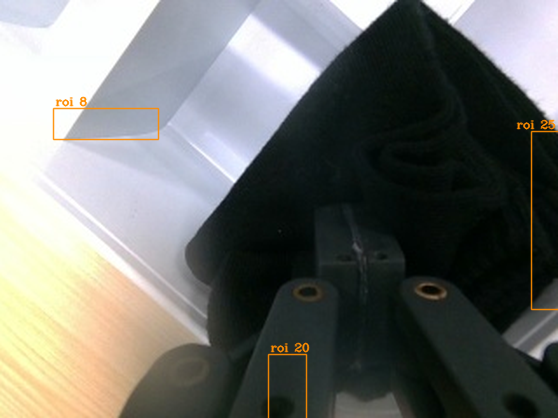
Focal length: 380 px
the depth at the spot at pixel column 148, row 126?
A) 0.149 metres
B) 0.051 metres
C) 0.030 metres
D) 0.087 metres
A)

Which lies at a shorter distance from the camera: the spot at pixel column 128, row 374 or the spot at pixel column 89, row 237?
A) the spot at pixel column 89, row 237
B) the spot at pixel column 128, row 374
A)

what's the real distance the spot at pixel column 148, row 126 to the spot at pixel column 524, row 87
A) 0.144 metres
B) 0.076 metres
A)

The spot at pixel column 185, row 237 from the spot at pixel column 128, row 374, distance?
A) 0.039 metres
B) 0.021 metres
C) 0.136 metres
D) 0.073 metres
C)

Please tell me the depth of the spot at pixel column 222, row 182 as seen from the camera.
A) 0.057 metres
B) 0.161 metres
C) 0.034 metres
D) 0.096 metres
B)

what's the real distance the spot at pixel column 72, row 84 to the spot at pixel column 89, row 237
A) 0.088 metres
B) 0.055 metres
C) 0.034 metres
A)

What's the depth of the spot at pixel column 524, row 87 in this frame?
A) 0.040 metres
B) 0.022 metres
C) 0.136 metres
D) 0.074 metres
C)

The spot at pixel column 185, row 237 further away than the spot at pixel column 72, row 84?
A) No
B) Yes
A)

